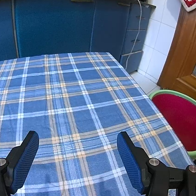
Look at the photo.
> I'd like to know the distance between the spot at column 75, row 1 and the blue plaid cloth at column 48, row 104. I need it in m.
0.607
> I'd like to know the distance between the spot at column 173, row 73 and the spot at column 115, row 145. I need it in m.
1.259
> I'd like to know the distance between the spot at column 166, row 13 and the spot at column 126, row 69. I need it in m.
0.725
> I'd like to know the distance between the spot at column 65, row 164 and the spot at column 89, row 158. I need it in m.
0.041
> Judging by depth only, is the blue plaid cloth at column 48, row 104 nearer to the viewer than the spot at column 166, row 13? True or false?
true
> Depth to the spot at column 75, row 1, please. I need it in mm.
611
